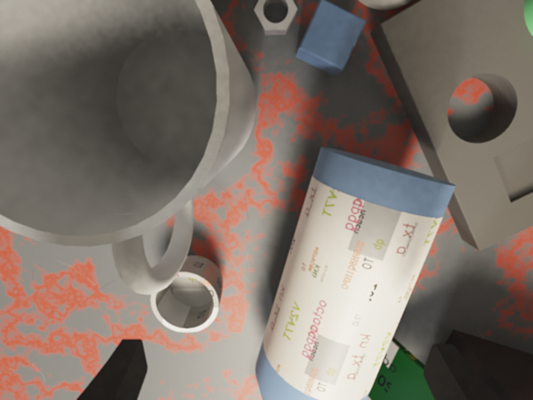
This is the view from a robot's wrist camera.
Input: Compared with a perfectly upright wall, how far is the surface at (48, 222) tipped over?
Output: 0°
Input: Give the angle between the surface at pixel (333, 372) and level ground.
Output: 3°
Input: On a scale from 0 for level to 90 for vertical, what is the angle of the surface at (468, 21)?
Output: 0°
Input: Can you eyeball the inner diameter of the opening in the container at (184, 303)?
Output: 3.5 centimeters
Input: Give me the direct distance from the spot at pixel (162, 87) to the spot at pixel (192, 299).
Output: 13.3 centimeters
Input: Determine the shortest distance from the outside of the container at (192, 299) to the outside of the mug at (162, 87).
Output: 2.3 centimeters
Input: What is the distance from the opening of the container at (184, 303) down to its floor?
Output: 2.2 centimeters
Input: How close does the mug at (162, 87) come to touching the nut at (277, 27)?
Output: 1.8 centimeters
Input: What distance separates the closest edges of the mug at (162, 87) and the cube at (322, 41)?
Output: 2.7 centimeters
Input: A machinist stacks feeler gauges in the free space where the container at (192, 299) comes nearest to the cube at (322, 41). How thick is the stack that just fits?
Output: 13.2 centimeters
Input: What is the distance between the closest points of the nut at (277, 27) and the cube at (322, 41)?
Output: 0.9 centimeters
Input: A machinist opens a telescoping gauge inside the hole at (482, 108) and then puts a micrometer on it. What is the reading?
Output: 3.5 centimeters
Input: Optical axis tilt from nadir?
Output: 14°
